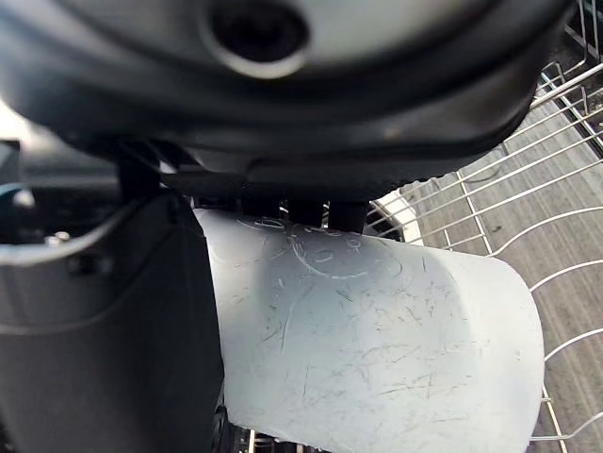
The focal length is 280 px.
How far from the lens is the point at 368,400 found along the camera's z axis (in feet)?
0.277

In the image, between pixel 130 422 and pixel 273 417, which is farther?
pixel 273 417

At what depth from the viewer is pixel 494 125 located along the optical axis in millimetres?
54

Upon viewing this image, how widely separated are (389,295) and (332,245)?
0.082ft

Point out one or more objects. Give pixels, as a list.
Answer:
- pale grey-white dish (377, 349)

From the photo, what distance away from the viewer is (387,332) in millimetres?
90

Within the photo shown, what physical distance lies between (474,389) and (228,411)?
7.3cm

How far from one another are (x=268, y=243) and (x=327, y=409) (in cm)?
5.4

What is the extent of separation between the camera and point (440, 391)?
3.33 inches

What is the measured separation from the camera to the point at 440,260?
0.101 m

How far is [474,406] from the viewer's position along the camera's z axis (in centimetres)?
8.4

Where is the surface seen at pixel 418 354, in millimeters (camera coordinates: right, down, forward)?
(36, 36, 88)

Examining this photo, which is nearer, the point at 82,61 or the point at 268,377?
the point at 82,61

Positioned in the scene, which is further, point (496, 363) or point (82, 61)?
point (496, 363)

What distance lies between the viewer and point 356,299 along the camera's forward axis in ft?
0.303

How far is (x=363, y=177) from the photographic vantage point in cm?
7.0

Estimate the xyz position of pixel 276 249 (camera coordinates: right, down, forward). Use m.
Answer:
(-0.008, 0.004, 0.097)

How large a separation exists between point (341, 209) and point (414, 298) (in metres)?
0.042
